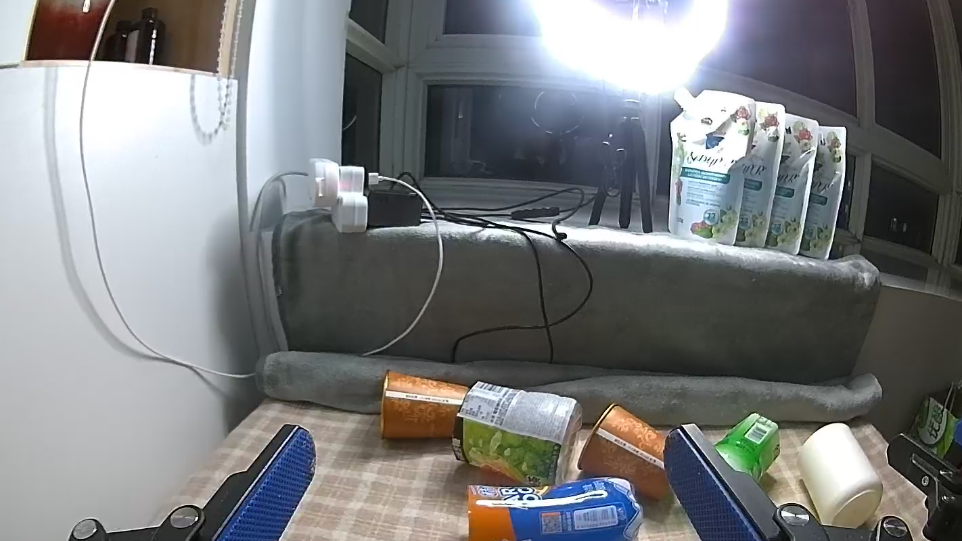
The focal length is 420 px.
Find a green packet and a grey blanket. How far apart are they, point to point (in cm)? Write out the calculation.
Green packet: at (519, 435), depth ≈ 32.7 cm
Grey blanket: at (320, 377), depth ≈ 44.0 cm
Gap in the image plane ≈ 21.7 cm
Depth gap = 44.0 - 32.7 = 11.3 cm
Distance = sqrt(gap in the image plane^2 + depth gap^2) = sqrt(21.7^2 + 11.3^2) = 24.5 cm
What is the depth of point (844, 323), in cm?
42.6
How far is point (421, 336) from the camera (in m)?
0.481
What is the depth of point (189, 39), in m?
0.324
